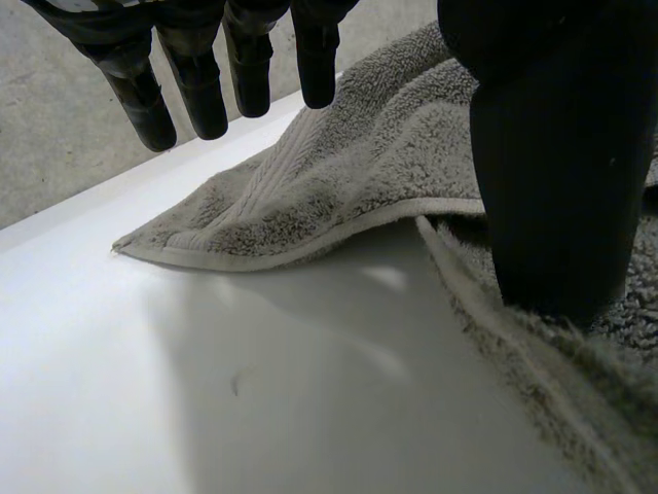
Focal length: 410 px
Depth estimate for the spot at (131, 346), please. Answer: 171mm
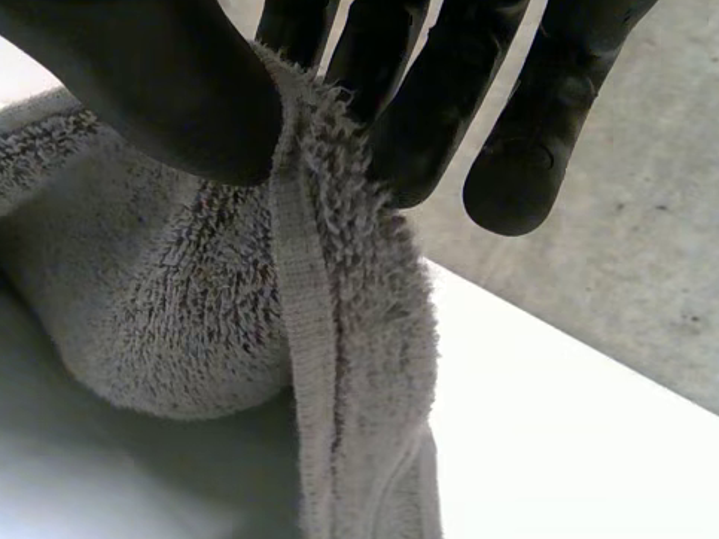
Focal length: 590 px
Depth estimate for the spot at (576, 319), please. Answer: 682mm
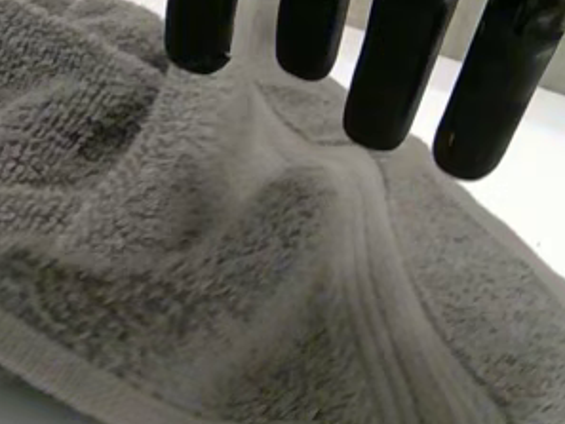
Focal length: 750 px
Depth estimate for the spot at (508, 364), please. Answer: 189mm
